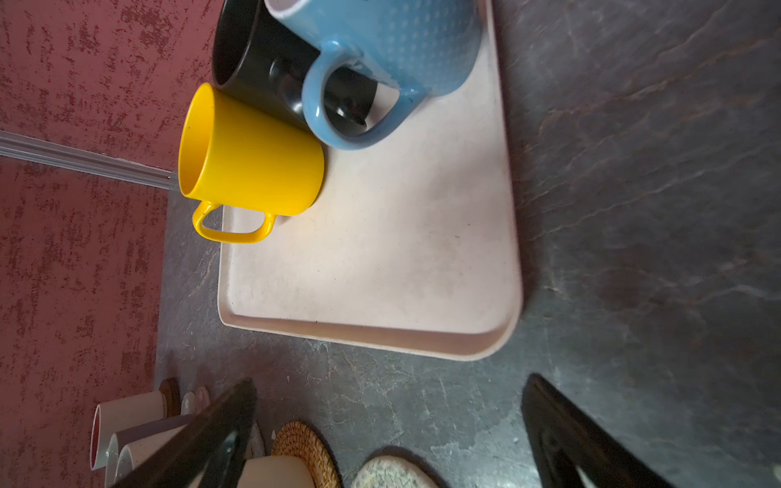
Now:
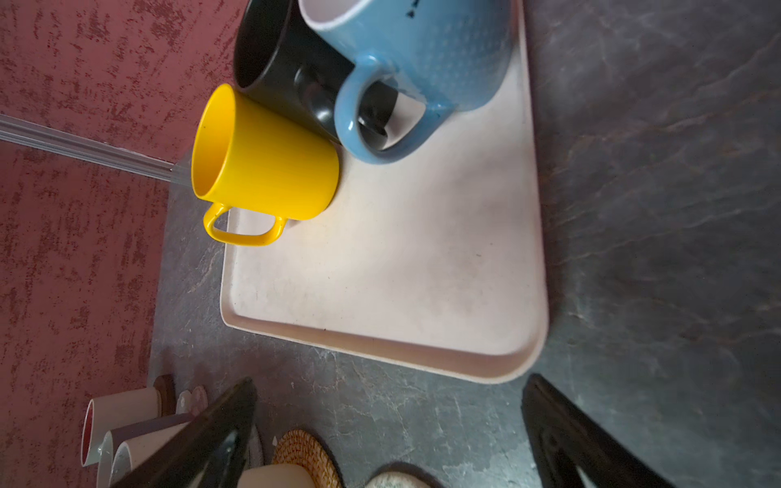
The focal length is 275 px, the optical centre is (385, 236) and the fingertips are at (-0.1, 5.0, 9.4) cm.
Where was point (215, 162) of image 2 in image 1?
[198, 160]
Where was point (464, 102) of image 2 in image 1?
[436, 85]
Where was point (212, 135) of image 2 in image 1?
[196, 135]
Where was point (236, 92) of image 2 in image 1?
[214, 90]
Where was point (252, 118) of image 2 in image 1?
[232, 115]
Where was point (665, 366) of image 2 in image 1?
[636, 331]
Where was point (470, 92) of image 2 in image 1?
[441, 75]
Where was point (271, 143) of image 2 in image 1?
[252, 138]
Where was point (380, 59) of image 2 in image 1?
[343, 44]
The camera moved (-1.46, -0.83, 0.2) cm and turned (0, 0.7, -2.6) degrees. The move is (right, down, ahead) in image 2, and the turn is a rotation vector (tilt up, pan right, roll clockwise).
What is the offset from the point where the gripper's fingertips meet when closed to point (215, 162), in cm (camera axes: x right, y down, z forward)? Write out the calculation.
Same point in image 1: (198, 160)
Lens distortion: small, but non-square pixels can throw off triangulation
Depth ≈ 23.4 cm
Right of the camera ≈ -14.5 cm
Down from the camera ≈ -6.0 cm
Offset = (right, down, depth) − fingertips = (-14.5, -6.0, 23.4) − (-0.1, 5.0, 9.4) = (-14.4, -11.0, 14.0) cm
Between the fingers? no
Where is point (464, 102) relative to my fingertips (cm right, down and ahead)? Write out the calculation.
Same point in image 1: (436, 85)
Lens distortion: small
With the camera's turn undone = (436, 85) rotated by (0, -0.7, 2.6) degrees = (439, 88)
Disparity in x = 439 − 464 = -25 px
Pixels from centre = 439 − 385 = 54 px
Depth = (focal length × move right − pixels from centre × move ahead) ÷ disparity = (275 × (-1.46) − 54 × 0.2) ÷ (-25) = (-401.5 − 10.8) ÷ (-25) = -412.3 ÷ (-25) = 16.5 cm
Right of the camera ≈ 4.7 cm
Down from the camera ≈ -7.6 cm
Offset = (right, down, depth) − fingertips = (4.7, -7.6, 16.5) − (-0.1, 5.0, 9.4) = (4.8, -12.6, 7.1) cm
Between the fingers? no
